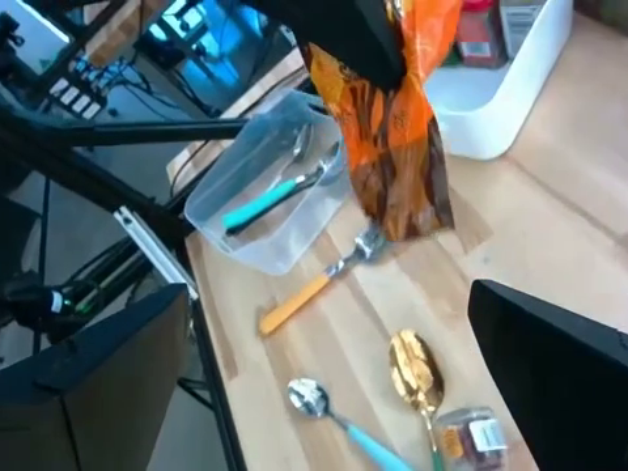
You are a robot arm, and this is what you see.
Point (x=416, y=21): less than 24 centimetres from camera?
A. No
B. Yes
B
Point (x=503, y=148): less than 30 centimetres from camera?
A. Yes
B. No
B
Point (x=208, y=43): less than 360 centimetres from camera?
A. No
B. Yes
B
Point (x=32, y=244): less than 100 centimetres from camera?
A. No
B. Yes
A
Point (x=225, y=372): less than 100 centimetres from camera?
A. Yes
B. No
A
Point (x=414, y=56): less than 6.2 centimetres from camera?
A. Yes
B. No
B
